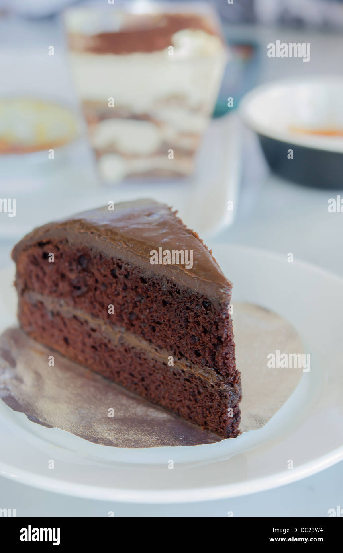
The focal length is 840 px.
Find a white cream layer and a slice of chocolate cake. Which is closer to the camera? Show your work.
White cream layer: at (147, 79), depth ≈ 43.5 cm
Slice of chocolate cake: at (135, 307), depth ≈ 32.5 cm
Compare the depths: 32.5 < 43.5
Closer: slice of chocolate cake
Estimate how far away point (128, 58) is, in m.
0.428
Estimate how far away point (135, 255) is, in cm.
31.3
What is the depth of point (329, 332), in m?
0.329
